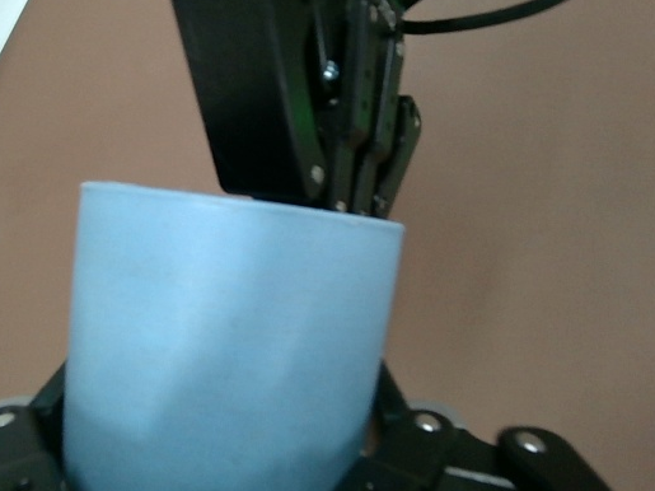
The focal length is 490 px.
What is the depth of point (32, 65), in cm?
61.8
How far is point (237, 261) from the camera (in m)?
0.087
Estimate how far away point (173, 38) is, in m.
0.606
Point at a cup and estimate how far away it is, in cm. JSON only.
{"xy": [229, 321], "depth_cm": 8.9}
